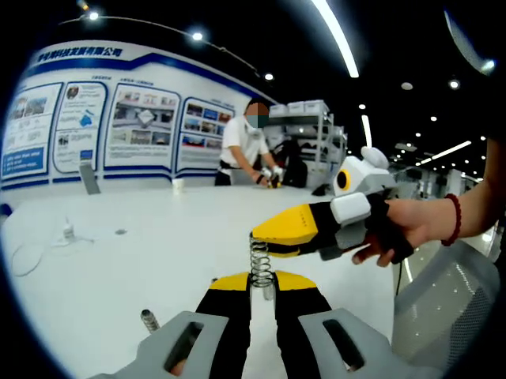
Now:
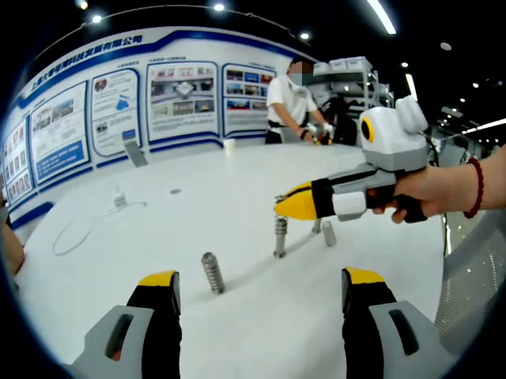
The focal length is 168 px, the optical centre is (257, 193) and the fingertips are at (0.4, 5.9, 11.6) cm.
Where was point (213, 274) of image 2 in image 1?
[153, 328]
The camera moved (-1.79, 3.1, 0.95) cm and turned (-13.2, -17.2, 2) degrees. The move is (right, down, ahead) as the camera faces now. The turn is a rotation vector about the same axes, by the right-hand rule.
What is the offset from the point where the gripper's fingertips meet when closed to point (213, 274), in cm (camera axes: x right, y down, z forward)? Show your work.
In image 1: (153, 328)
Lens distortion: too large to triangulate
Depth by eye ≈ 15.0 cm
Right of the camera ≈ -4.4 cm
Down from the camera ≈ 8.1 cm
Offset = (right, down, depth) - fingertips = (-4.4, 8.1, 15.0) - (0.4, 5.9, 11.6) = (-4.8, 2.2, 3.4) cm
Would the fingertips close on that exact spot? no
